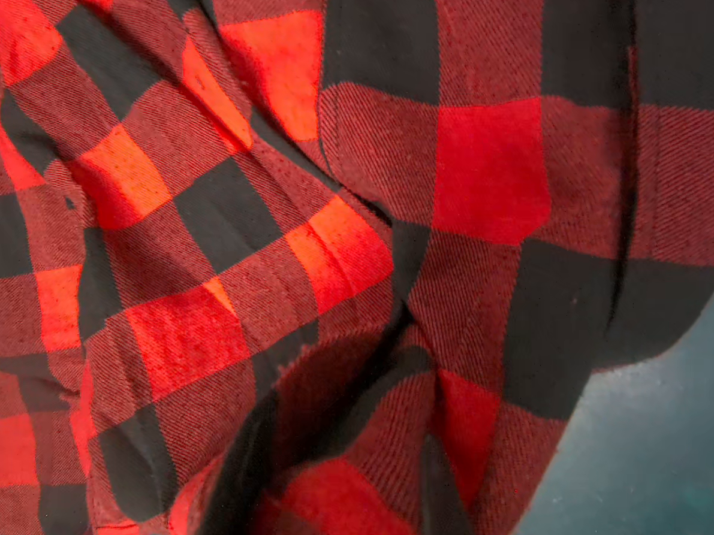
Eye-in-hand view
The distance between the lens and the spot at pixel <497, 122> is 0.125 meters.
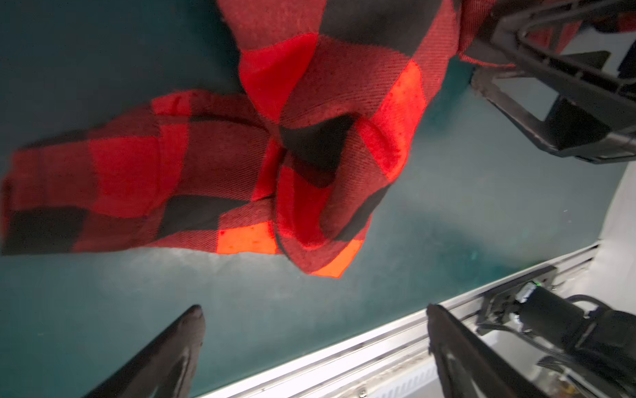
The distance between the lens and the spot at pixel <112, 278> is 0.122 meters.
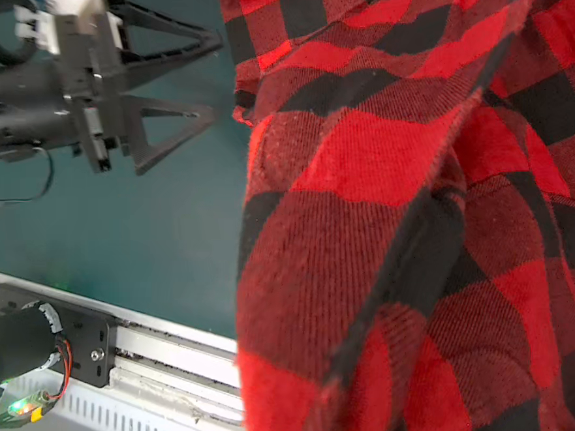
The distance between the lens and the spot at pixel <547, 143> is 0.217 meters.
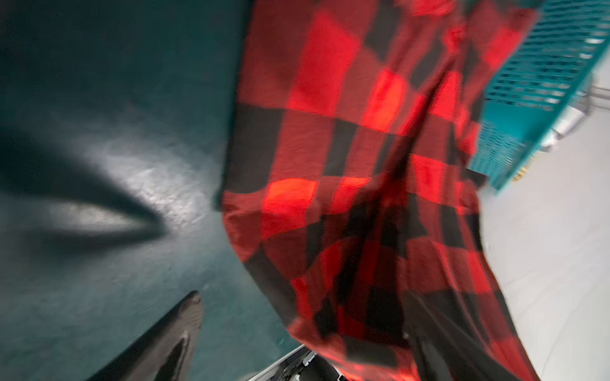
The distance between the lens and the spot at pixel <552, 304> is 0.439 meters.
